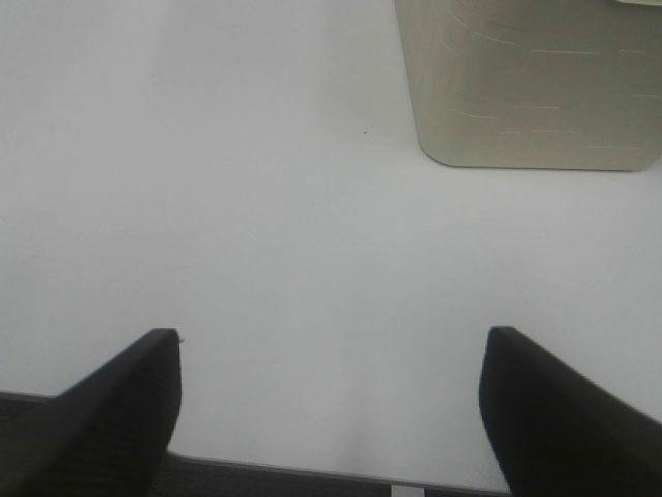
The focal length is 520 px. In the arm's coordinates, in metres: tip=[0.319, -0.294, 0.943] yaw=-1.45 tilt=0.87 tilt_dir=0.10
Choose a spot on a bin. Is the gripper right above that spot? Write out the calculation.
Bin: at (528, 93)
Spot straight below the gripper: (311, 457)
Gap right in the picture ≈ 0.149 m
Gap up in the picture ≈ 0.229 m
Picture right, in the arm's axes = (cos(yaw), sin(yaw)) = (cos(-1.45), sin(-1.45)) = (0.121, -0.993)
Picture up, in the arm's axes = (-sin(yaw), cos(yaw)) = (0.993, 0.121)
Move = gap right · picture right + gap up · picture up = 0.149 · (0.121, -0.993) + 0.229 · (0.993, 0.121) = (0.245, -0.120) m
New position = tip + move = (0.319, -0.294) + (0.245, -0.120) = (0.564, -0.414) m
Length of the move = √(0.245² + (-0.120)²) = 0.273 m
Lined up (within 0.02 m)? 0.273 ≥ 0.02, so no
